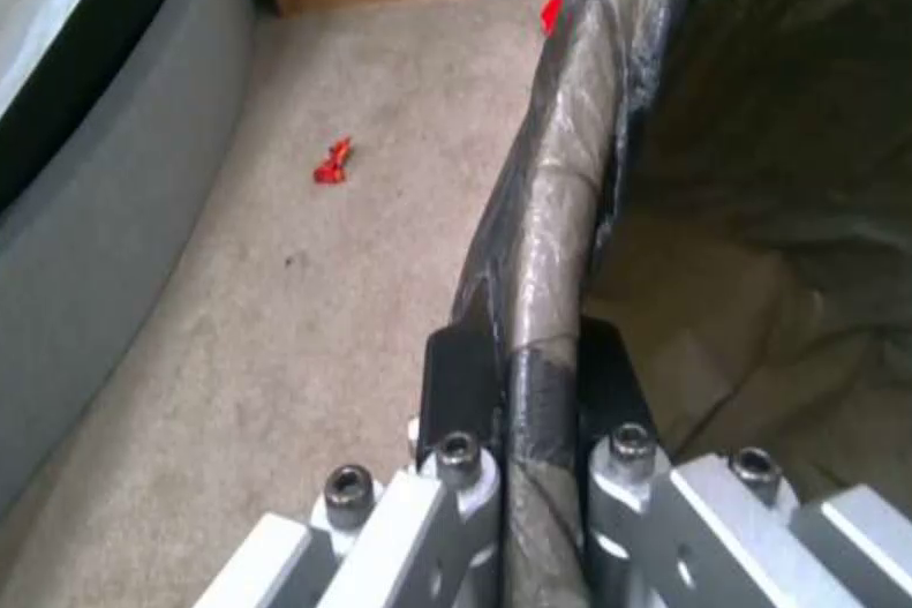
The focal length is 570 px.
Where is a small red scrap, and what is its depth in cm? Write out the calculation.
Pixel: (329, 172)
Endpoints: (328, 183), (335, 141)
Apparent span = √((335 − 328)² + (183 − 141)²) = 43 px
True span ≈ 6.0 cm
Distance = focal length × true span ÷ apparent span = 570 × 6.0 ÷ 43 = 79.5 cm
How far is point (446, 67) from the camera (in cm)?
96.4
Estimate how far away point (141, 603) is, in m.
0.501
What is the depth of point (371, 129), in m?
0.881
